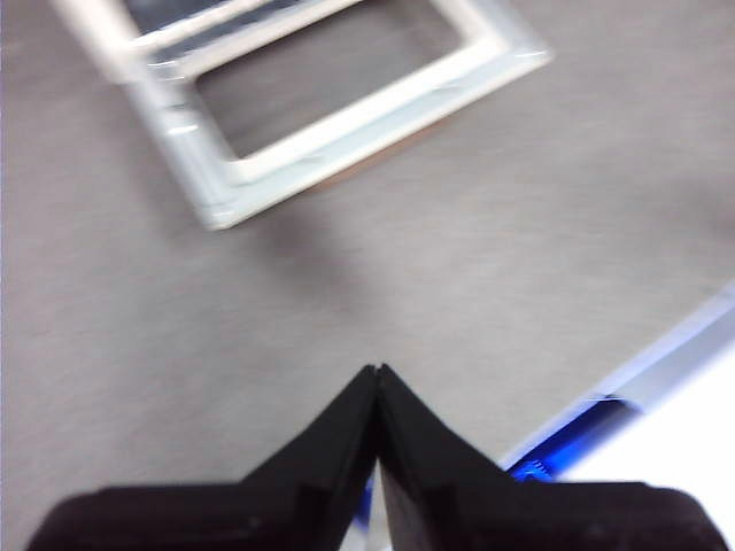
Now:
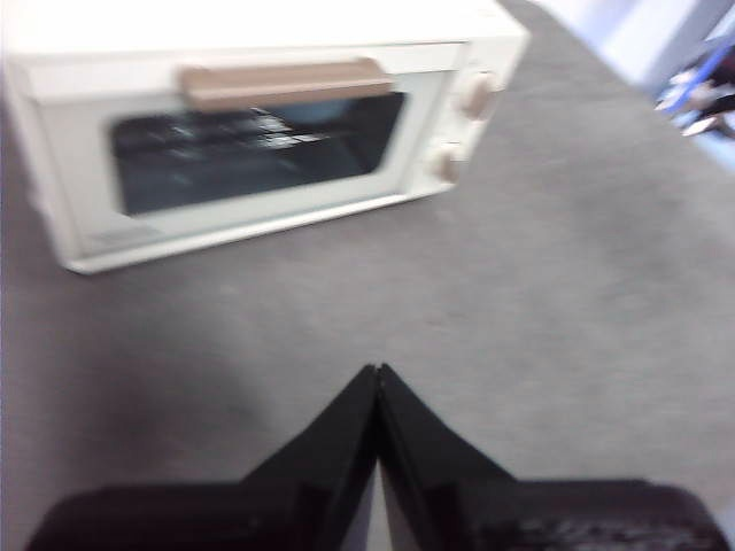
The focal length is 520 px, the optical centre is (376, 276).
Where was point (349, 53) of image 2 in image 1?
out of view
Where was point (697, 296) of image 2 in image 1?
out of view
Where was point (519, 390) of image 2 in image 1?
[592, 129]
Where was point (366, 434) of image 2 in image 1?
on the gripper
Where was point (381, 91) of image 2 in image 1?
out of view
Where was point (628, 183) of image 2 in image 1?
out of view
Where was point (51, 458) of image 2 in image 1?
[162, 240]
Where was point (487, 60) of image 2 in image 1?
out of view
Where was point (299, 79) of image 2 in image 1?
out of view
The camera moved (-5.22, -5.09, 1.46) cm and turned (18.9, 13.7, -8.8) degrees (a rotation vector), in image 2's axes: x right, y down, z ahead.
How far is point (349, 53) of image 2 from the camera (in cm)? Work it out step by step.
Same point in image 1: out of view, so can't triangulate
Depth: about 34.4 cm
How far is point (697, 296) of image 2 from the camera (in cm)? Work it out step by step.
Same point in image 1: out of view, so can't triangulate
Depth: about 60.7 cm
